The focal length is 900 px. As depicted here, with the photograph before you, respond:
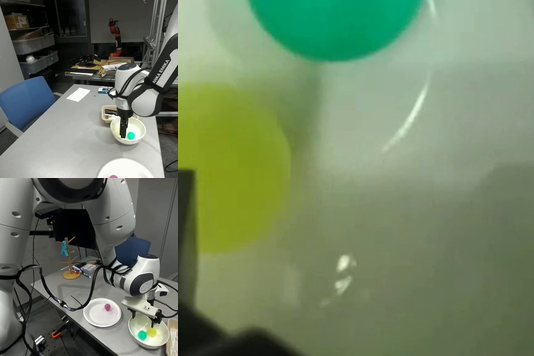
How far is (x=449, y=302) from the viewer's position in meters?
0.226

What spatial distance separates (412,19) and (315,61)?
27 millimetres

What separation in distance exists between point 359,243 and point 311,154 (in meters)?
0.026

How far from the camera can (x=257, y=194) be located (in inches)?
8.54

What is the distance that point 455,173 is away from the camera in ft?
0.765

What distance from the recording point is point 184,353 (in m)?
0.099

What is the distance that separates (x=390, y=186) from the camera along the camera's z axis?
0.236 m

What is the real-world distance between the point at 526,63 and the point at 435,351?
0.071m

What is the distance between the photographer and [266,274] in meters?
0.235

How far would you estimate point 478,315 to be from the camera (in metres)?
0.220

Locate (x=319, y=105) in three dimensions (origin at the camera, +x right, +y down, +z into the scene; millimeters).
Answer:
(-9, -19, 231)

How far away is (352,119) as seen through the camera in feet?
0.763

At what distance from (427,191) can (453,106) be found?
0.075ft

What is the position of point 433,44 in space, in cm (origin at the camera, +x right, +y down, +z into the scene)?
(1.9, -3.3, 22.4)

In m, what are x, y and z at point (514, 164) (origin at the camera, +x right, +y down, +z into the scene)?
(0.038, -0.004, 0.227)

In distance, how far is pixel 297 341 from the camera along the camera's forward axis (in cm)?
22.8
